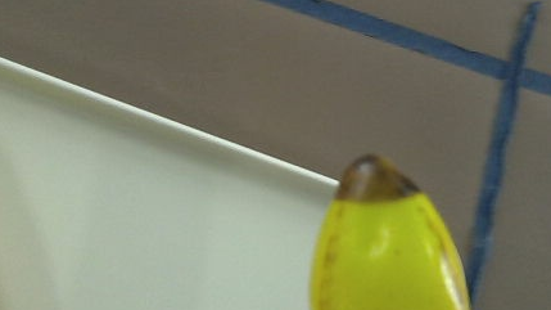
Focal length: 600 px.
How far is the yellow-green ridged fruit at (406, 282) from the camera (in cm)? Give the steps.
Real span ≈ 3.6 cm
Endpoints: (311, 282), (464, 282)
Span in the image = 464 - 311 = 153 px
Depth = focal length * real span / span in the image = 600 * 3.6 / 153 = 14.1 cm
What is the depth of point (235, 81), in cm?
26.6
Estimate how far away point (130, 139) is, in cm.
25.4
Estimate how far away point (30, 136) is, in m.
0.247
